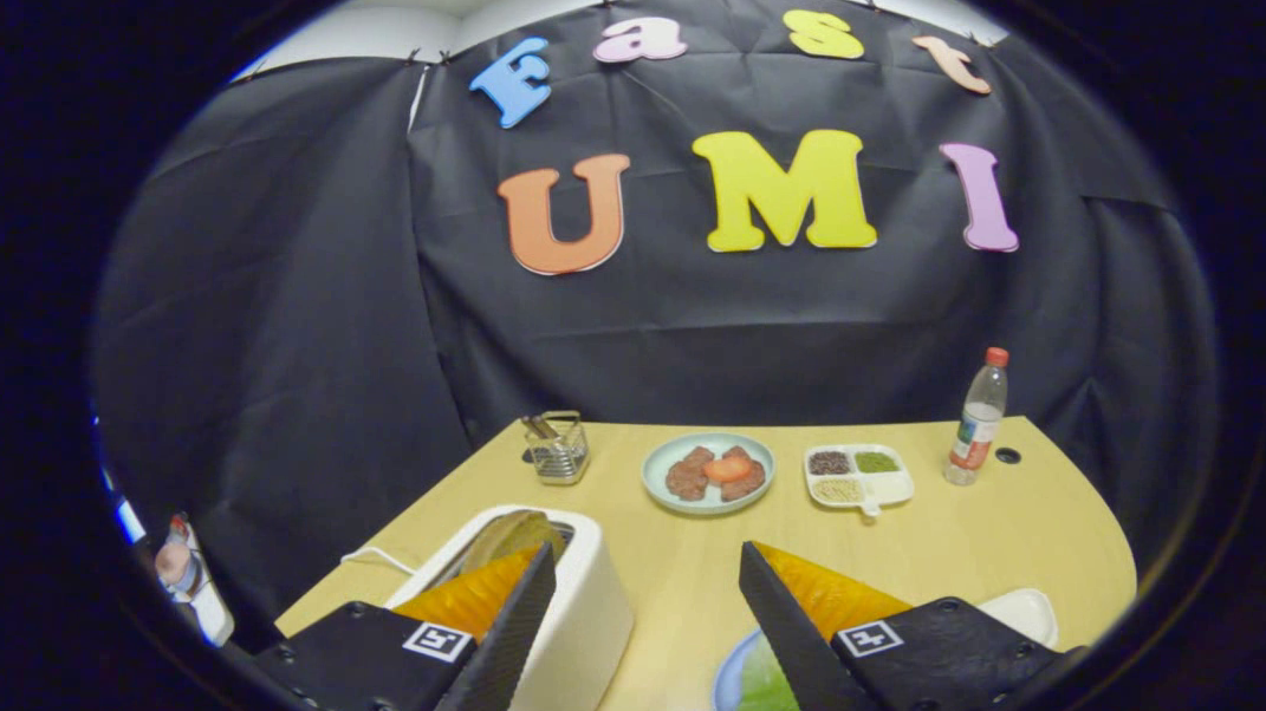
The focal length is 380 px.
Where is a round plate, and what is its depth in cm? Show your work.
Location: (719, 442)
Edges: (642, 473), (774, 473)
Size in the image = 774 - 642 = 132 px
Real size ≈ 20.0 cm
Distance from the camera = focal length × real size / size in the image = 380 × 20.0 / 132 = 57.6 cm
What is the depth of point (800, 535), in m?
0.416
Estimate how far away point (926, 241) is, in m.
0.601
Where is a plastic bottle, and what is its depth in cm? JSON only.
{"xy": [971, 442], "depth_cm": 39.9}
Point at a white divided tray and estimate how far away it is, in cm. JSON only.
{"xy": [887, 486], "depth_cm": 45.6}
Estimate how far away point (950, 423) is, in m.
0.608
